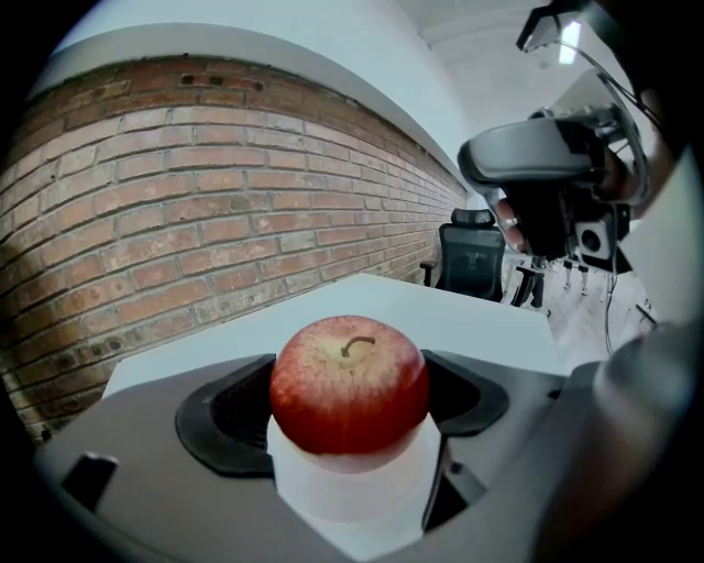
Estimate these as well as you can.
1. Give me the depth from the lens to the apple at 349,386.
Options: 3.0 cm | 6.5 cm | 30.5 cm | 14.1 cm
6.5 cm
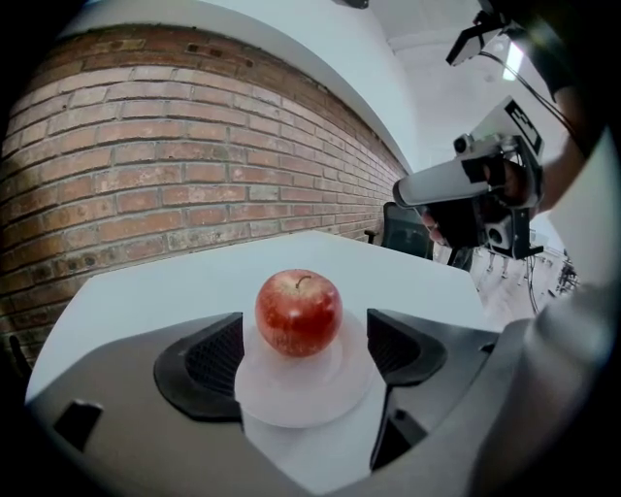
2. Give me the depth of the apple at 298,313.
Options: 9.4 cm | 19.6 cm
9.4 cm
